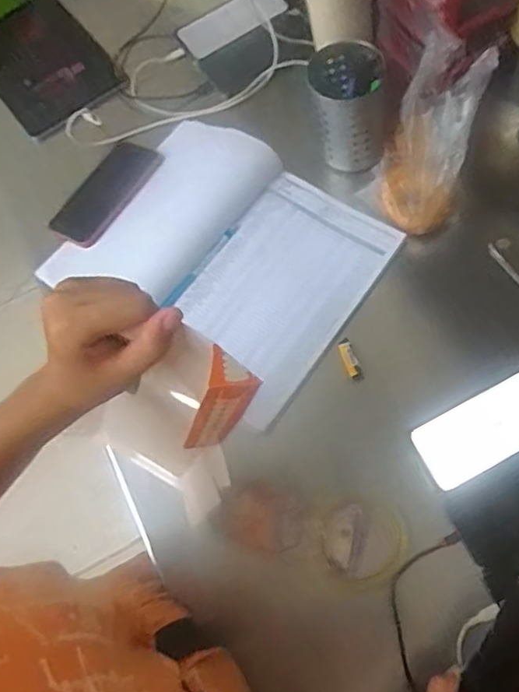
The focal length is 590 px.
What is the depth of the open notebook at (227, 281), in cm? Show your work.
Edges: (66, 241), (292, 399)
True span ≈ 33.8 cm
Span in pixels = √((292 - 66)² + (399 - 241)²) = 276 px
Depth = focal length × true span / span in pixels = 590 × 33.8 / 276 = 72.3 cm
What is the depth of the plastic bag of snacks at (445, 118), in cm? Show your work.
Edges: (462, 41), (401, 229)
True span ≈ 23.9 cm
Span in pixels = √((462 - 401)² + (229 - 41)²) = 198 px
Depth = focal length × true span / span in pixels = 590 × 23.9 / 198 = 71.2 cm
